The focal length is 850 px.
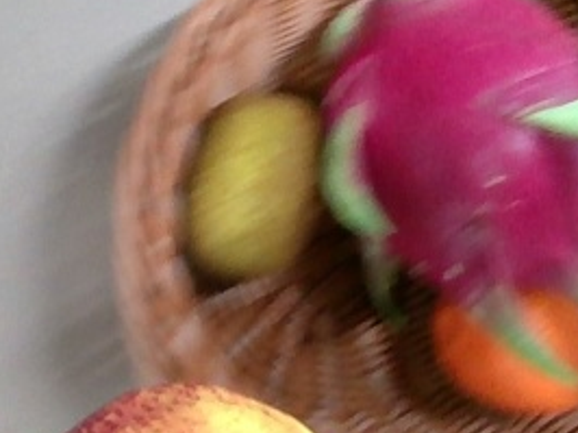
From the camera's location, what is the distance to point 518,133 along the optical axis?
281mm

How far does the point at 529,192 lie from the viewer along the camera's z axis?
0.28m

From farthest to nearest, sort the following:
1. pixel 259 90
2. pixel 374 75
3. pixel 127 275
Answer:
1. pixel 259 90
2. pixel 374 75
3. pixel 127 275

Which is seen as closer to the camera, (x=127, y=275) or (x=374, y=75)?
(x=127, y=275)

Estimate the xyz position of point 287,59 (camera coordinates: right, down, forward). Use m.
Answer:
(-0.001, -0.063, 0.348)

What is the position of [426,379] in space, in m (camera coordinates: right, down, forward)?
(0.060, 0.072, 0.370)

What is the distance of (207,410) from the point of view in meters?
0.14

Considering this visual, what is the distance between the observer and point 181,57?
0.28 meters

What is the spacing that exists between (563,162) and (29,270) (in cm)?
20.1

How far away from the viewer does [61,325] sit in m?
0.33

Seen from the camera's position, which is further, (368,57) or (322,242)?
(322,242)

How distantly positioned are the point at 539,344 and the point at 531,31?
0.11 metres

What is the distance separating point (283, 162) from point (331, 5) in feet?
0.26

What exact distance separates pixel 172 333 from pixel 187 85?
0.08 meters

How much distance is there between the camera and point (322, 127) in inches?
12.11

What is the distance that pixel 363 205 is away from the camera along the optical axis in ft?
0.94

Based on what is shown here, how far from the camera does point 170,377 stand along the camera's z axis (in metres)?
0.28

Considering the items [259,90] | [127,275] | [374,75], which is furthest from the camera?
[259,90]

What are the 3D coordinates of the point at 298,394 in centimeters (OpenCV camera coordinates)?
(0.4, 7.3, 34.0)

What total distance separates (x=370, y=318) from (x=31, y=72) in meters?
0.17

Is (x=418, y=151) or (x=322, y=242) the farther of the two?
(x=322, y=242)

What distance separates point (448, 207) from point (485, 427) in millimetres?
121

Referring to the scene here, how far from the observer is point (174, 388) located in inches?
5.75
